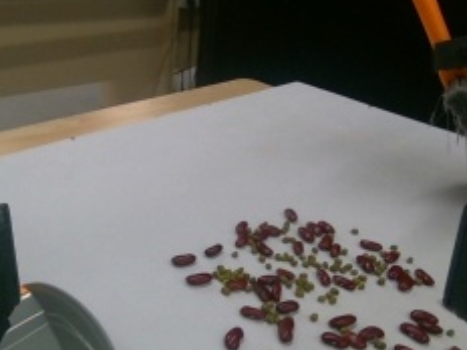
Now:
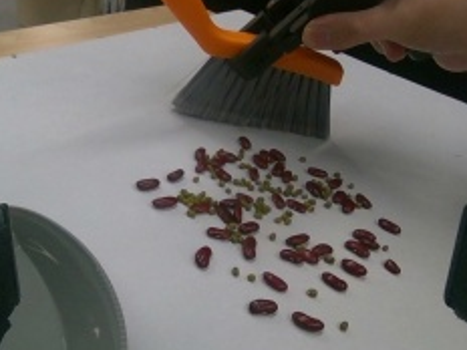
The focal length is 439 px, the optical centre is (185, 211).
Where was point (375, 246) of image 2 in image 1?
[437, 330]
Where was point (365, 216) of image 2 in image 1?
[426, 294]
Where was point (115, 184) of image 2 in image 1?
[150, 260]
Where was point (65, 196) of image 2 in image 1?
[99, 272]
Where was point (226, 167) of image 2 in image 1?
[268, 242]
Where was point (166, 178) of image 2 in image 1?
[203, 253]
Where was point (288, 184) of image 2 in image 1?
[336, 258]
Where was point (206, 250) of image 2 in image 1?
[237, 331]
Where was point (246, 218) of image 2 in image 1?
[286, 296]
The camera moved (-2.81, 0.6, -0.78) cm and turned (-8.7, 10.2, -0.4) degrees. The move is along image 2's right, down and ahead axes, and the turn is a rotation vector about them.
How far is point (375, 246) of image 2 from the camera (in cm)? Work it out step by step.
Match in image 1: (437, 330)
Lens distortion: small
With the camera's turn undone = (437, 330) rotated by (8.7, -10.2, 0.4) degrees = (336, 256)
Shift in x = 336 - 375 = -39 px
Pixels from centre = 336 - 185 = 151 px
Depth = (focal length * move right - pixels from centre * move ahead) / shift = (439 * (-2.81) - 151 * (-0.78)) / (-39) = (-1233.59 - (-117.78)) / (-39) = -1115.81 / (-39) = 28.6 cm
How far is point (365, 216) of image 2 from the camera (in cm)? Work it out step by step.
Match in image 1: (426, 294)
Lens distortion: small
With the camera's turn undone = (426, 294) rotated by (8.7, -10.2, 0.4) degrees = (329, 224)
Shift in x = 329 - 365 = -36 px
Pixels from centre = 329 - 185 = 144 px
Depth = (focal length * move right - pixels from centre * move ahead) / shift = (439 * (-2.81) - 144 * (-0.78)) / (-36) = (-1233.59 - (-112.32)) / (-36) = -1121.27 / (-36) = 31.1 cm
